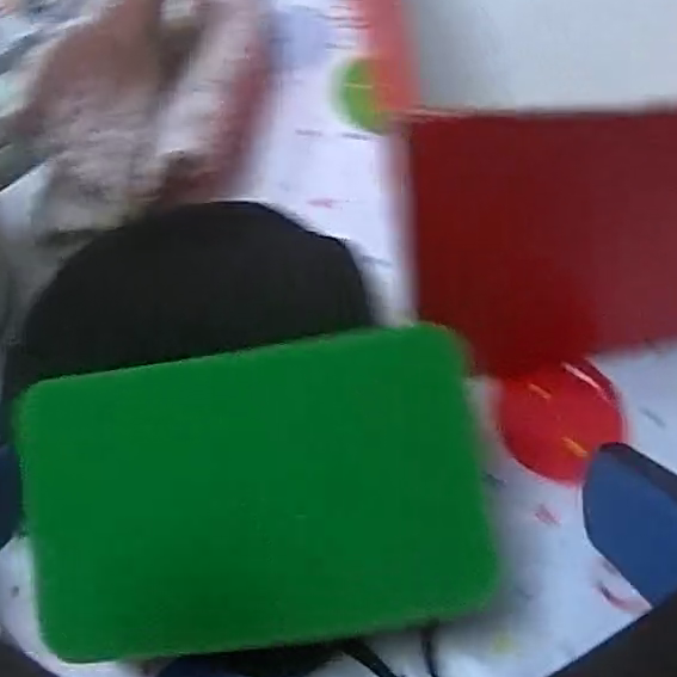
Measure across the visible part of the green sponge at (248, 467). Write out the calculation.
Real size ~ 6.9 cm
Opposite edges: (231, 353), (276, 644)
Apparent size = sqrt((276 - 231)**2 + (644 - 353)**2) = 294 px
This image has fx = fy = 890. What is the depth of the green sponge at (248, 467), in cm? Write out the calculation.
Distance from the camera = focal length * real size / apparent size = 890 * 6.9 / 294 = 20.9 cm
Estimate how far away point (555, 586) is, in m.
0.217
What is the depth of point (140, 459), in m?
0.202
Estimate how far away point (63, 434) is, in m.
0.205
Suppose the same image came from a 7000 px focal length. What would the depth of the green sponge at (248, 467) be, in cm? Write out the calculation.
Distance from the camera = focal length * real size / apparent size = 7000 * 6.9 / 294 = 164.3 cm
